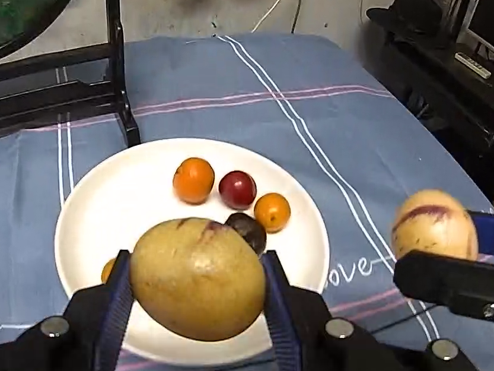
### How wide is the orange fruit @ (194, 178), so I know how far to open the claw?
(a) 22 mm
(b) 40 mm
(b) 40 mm

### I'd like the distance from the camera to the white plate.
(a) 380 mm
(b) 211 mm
(a) 380 mm

